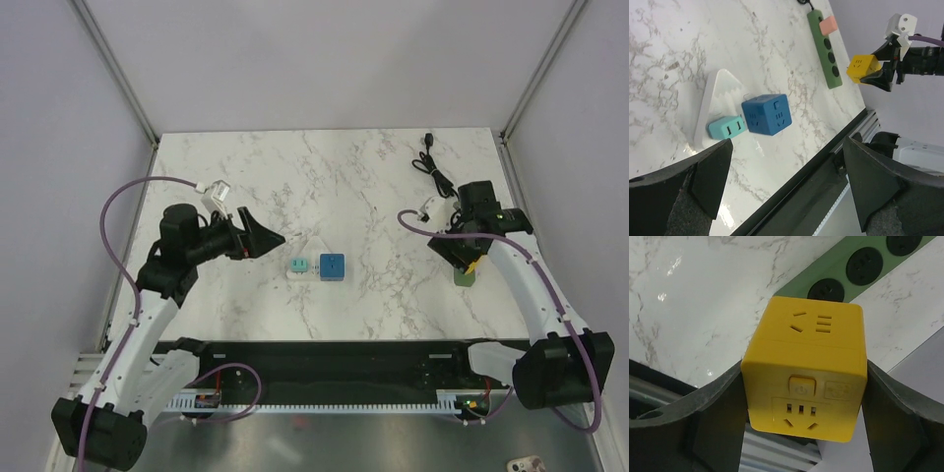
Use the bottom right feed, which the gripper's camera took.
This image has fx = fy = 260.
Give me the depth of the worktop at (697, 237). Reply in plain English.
It's roughly 214 millimeters from the lens.
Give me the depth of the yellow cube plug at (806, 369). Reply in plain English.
It's roughly 116 millimeters from the lens.
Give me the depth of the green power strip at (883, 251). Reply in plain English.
It's roughly 235 millimeters from the lens.
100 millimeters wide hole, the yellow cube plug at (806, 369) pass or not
Yes.
